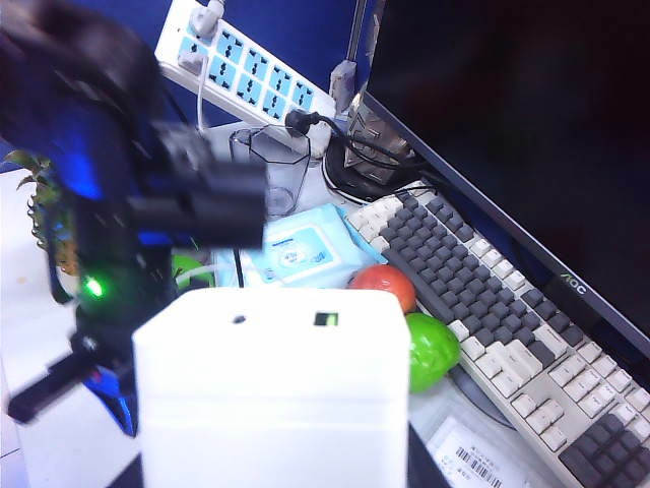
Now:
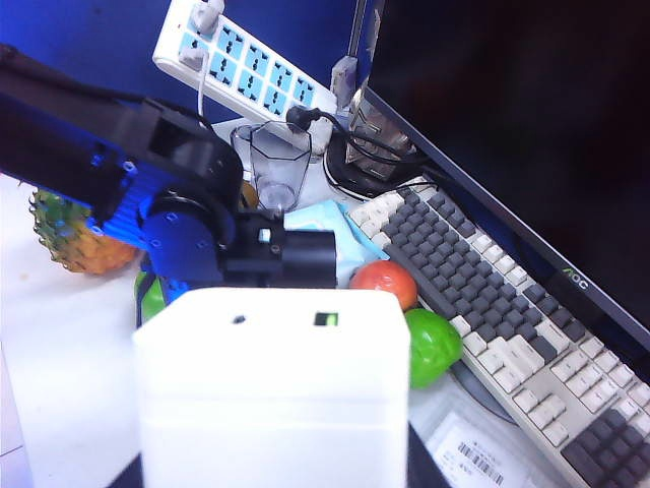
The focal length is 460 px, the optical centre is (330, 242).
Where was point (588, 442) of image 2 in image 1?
[586, 447]
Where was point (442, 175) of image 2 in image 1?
[440, 179]
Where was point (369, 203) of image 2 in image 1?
[367, 207]
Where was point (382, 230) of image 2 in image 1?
[380, 234]
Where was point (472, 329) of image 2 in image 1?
[471, 334]
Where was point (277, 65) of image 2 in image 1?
[276, 69]
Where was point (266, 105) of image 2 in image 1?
[265, 109]
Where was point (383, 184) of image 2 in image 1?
[382, 188]
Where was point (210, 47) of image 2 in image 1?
[210, 51]
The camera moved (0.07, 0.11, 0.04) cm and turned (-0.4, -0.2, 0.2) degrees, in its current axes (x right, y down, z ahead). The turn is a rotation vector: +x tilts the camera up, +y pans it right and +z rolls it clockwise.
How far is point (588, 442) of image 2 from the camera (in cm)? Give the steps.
Match in image 1: (586, 447)
Lens distortion: small
Corrected for the turn = (586, 447) rotated by (0.4, 0.2, -0.2) degrees = (588, 443)
Parallax in y = 443 - 442 = 1 px, too small to triangulate
Depth ≈ 44.1 cm
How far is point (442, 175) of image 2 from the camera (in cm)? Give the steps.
Match in image 1: (440, 179)
Lens distortion: small
Corrected for the turn = (440, 179) rotated by (0.4, 0.2, -0.2) degrees = (442, 175)
Parallax in x = 442 - 442 = 0 px, too small to triangulate
Depth ≈ 62.9 cm
